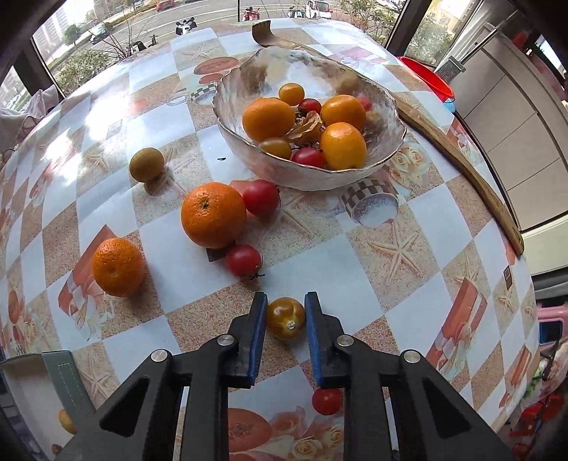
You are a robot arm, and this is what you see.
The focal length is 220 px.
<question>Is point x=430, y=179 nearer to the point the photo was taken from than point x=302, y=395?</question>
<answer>no</answer>
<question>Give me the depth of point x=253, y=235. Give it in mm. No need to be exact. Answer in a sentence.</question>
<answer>From the lens, point x=253, y=235 is about 139 mm away.</answer>
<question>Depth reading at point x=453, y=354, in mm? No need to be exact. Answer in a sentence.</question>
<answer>The distance from the camera to point x=453, y=354 is 130 mm.</answer>
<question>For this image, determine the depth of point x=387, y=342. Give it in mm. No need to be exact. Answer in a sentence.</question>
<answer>In camera coordinates, point x=387, y=342 has a depth of 129 mm.</answer>
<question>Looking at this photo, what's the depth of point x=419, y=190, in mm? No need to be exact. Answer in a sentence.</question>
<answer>The photo places point x=419, y=190 at a depth of 163 mm.</answer>
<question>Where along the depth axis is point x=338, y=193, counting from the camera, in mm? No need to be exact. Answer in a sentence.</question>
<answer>The distance between the lens and point x=338, y=193 is 153 mm.</answer>
